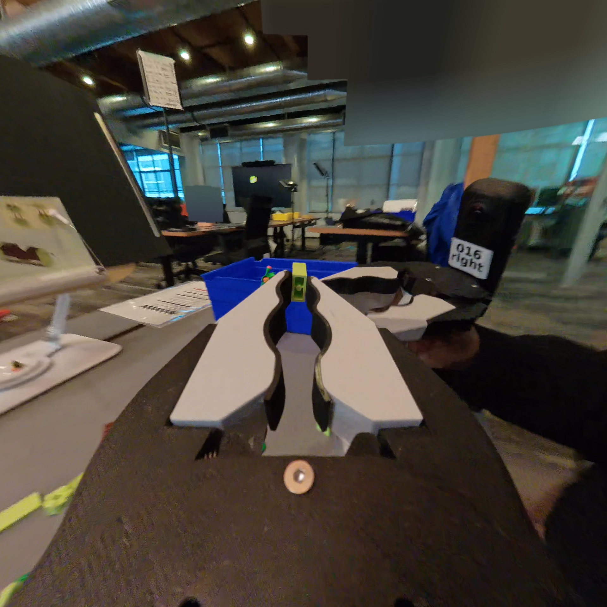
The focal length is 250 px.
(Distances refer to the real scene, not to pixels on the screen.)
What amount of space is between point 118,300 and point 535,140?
680.0 cm

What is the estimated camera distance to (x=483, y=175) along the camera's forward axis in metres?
2.276

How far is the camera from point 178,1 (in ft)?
7.296

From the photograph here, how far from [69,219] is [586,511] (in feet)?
1.990

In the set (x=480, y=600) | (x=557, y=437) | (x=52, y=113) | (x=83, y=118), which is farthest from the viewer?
(x=83, y=118)

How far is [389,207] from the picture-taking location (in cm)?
251.2

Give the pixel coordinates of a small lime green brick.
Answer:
(298,288)

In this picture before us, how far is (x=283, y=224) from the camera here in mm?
3818

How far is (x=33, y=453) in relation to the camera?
248mm

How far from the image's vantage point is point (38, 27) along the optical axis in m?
2.706

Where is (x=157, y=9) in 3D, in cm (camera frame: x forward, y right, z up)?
(230.4, -132.0, 265.9)

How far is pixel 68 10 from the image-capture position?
98.90 inches

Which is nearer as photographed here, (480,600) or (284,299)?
(480,600)

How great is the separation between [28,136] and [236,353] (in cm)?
48.8

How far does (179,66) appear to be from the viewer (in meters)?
4.587

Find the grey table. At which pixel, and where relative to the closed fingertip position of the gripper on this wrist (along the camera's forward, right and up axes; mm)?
(82, 410), offset (147, -261, -141)

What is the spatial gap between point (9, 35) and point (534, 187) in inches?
301.20

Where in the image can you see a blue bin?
(243, 289)

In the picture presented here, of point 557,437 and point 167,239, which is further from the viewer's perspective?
point 167,239

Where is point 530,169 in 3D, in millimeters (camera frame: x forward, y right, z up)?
(4531, 4047, 2377)
